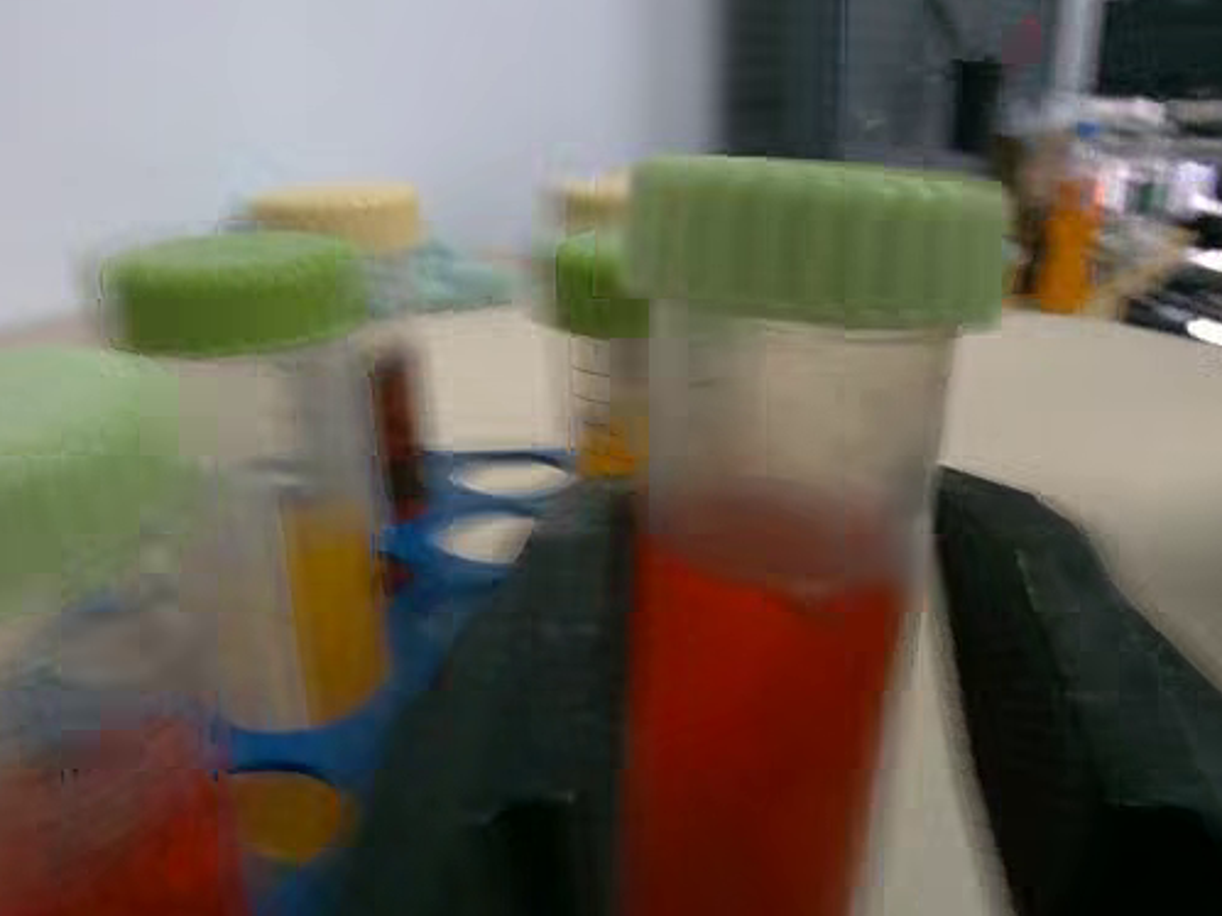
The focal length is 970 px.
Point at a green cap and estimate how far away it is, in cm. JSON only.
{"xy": [767, 238], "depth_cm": 7.6}
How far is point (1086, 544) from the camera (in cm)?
8.3
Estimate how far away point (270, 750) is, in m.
0.15
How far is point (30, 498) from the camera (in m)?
0.07
